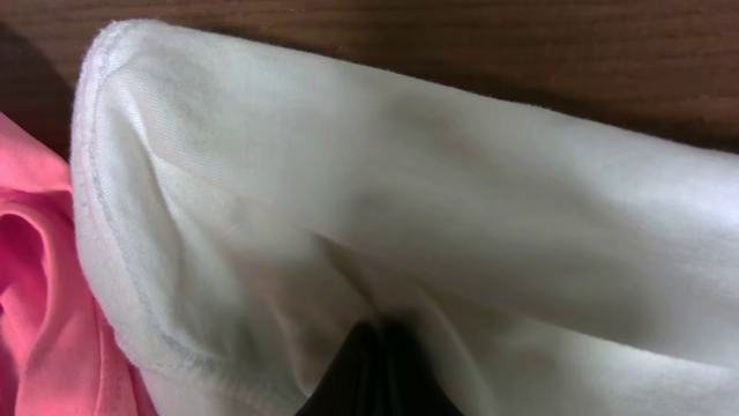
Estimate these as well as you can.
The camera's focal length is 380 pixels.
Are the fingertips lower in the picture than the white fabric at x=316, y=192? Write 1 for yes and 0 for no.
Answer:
1
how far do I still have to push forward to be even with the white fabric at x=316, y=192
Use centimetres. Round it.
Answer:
3 centimetres
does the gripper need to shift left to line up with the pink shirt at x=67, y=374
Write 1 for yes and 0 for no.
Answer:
1
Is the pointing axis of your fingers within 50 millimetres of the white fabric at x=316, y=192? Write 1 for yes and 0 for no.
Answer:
1
